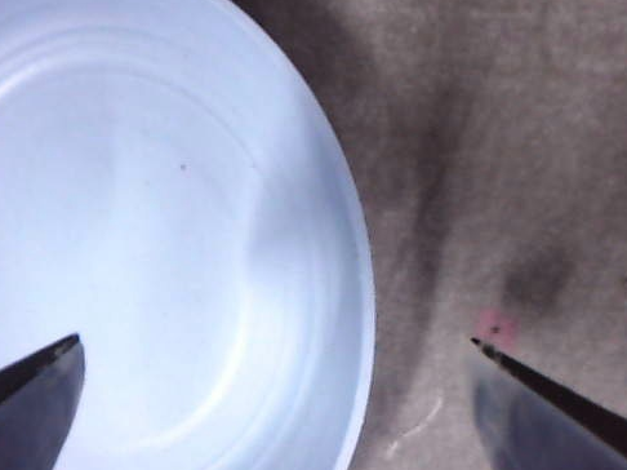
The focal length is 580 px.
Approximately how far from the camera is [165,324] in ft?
0.616

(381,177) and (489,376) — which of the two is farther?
(381,177)

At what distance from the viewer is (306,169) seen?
17.1 centimetres

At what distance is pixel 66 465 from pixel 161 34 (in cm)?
15.0

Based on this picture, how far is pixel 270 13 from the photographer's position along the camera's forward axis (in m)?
0.172

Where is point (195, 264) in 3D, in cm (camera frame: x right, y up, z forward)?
(-3.8, -0.9, 18.3)

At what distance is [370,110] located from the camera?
165 mm

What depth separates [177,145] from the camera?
0.183m

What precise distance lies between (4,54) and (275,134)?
0.319 feet

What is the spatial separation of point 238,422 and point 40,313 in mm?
83

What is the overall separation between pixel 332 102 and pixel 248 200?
38 mm

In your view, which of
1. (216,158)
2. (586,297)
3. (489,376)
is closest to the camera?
(489,376)

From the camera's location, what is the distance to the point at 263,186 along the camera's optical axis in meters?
0.175

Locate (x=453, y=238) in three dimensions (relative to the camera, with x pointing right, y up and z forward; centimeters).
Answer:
(3.8, -0.1, 16.0)

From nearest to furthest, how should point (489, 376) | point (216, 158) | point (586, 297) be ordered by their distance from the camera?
1. point (489, 376)
2. point (586, 297)
3. point (216, 158)

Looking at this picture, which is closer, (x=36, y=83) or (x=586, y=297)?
(x=586, y=297)

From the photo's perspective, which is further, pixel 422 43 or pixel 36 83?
pixel 36 83

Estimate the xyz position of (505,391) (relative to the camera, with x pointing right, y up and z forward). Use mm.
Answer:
(34, -28, 105)

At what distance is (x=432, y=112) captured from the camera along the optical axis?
160mm

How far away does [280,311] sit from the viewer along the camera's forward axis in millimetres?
176

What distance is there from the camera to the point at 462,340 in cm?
16.1

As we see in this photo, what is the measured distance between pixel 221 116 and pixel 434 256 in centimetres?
7.6

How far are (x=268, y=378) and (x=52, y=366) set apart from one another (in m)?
0.089
